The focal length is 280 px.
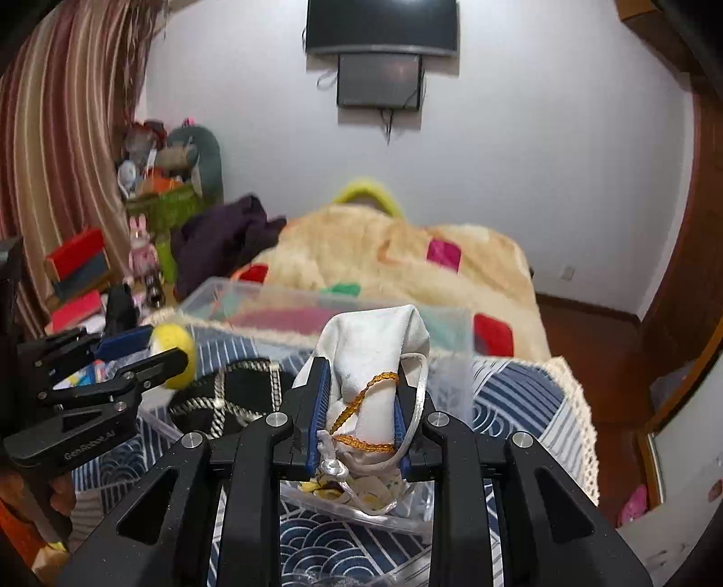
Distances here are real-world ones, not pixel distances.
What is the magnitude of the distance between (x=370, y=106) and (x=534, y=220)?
3.396 ft

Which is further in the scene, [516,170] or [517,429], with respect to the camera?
[516,170]

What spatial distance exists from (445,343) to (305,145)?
1.433m

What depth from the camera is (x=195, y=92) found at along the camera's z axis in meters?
1.182

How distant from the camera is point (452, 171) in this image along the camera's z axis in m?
1.236

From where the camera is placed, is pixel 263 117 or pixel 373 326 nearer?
pixel 373 326

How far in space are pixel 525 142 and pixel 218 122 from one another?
172.6 centimetres

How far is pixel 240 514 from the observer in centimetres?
4.3

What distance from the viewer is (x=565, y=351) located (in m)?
1.171

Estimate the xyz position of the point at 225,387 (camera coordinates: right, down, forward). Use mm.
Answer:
(-98, 67, 191)

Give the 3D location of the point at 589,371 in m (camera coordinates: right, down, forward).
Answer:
(1.243, 0.376, 1.043)

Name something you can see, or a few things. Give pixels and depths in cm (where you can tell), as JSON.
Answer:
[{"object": "chain strap", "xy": [219, 404]}, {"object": "white drawstring pouch", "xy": [371, 343], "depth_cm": 11.2}]

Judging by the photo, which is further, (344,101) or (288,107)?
(288,107)

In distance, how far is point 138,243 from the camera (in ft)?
2.613

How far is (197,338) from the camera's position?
0.256 m

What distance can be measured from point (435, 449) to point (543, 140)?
5.120 ft

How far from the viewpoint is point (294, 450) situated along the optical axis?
6.8 cm

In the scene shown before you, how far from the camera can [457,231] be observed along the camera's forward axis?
69.7 cm
